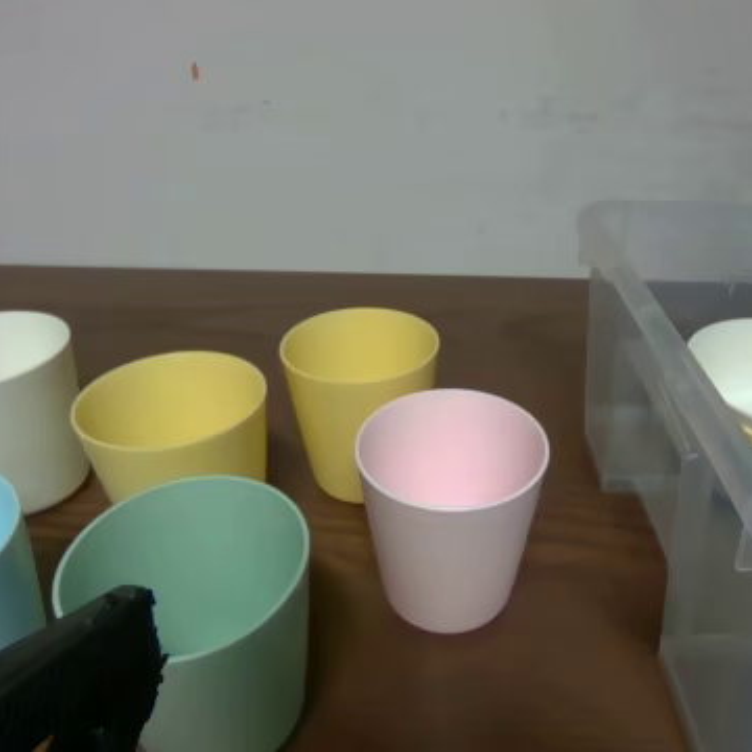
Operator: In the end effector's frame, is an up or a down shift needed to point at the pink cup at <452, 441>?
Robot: The gripper should go down.
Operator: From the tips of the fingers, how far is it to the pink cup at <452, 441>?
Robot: The gap is 8.2 in.
